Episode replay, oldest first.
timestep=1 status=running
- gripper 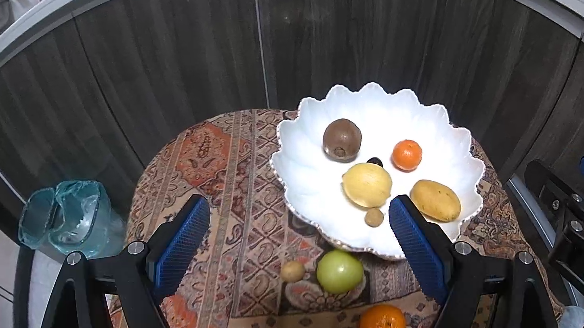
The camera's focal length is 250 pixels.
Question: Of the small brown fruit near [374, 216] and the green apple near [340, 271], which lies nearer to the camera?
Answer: the green apple

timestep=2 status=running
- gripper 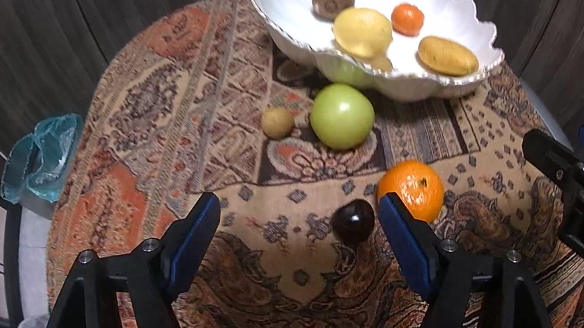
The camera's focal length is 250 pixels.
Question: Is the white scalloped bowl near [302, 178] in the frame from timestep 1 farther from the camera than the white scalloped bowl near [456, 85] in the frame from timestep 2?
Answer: yes

